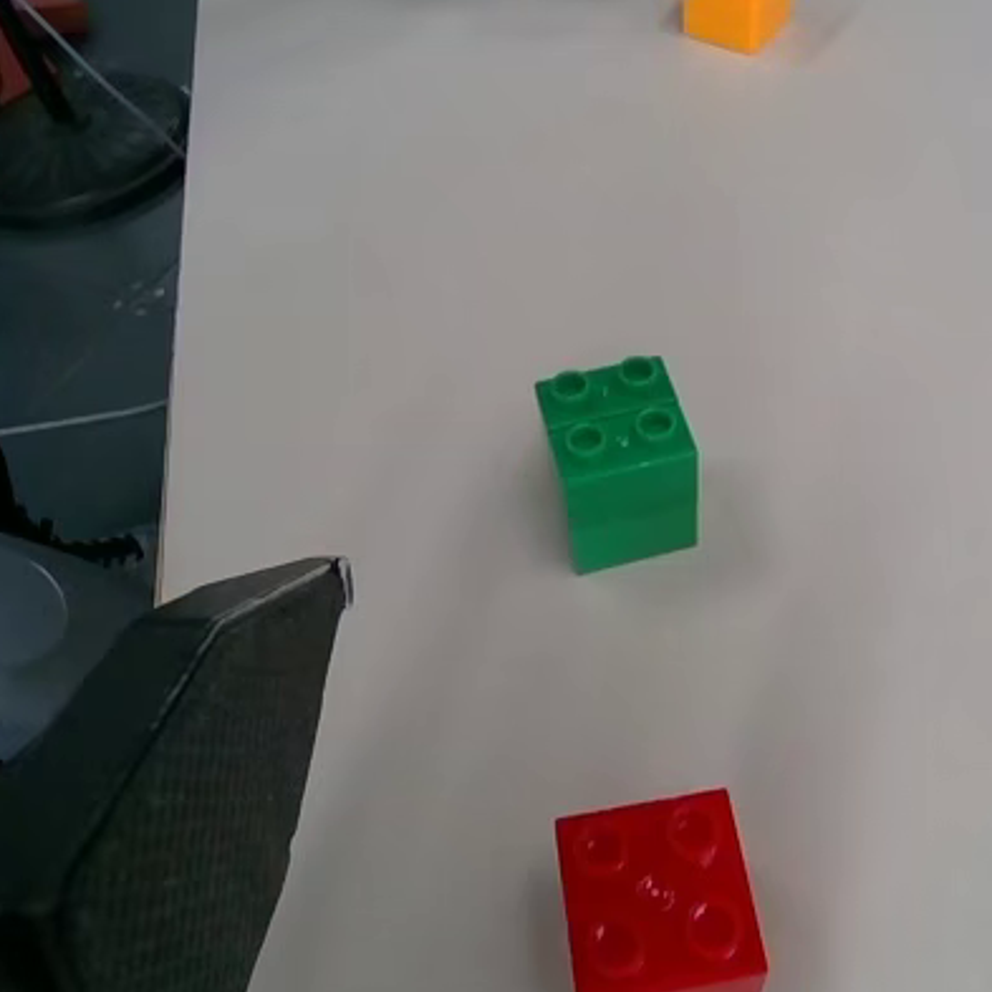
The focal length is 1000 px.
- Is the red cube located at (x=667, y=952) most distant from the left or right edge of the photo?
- left
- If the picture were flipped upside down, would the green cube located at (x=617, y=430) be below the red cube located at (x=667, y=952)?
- yes
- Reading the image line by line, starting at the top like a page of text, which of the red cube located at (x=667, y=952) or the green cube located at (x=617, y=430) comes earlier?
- the green cube
